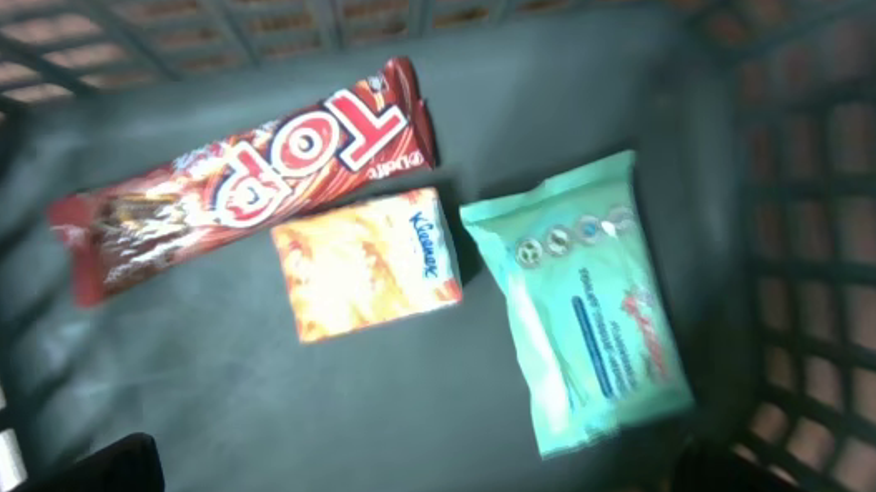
> In the camera image, does the mint-green packet near (554,233) fail to be on the gripper's left?
yes
> Moving a pointer rightward across the image, is the mint-green packet near (554,233) reached after the long red bar wrapper near (133,226)?
yes
